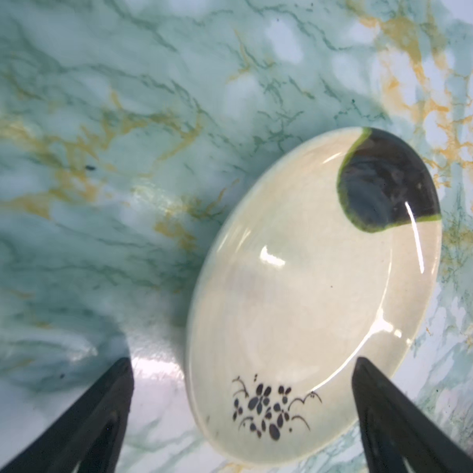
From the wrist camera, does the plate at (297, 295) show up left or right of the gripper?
Right
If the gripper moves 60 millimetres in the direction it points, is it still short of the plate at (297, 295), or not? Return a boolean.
False
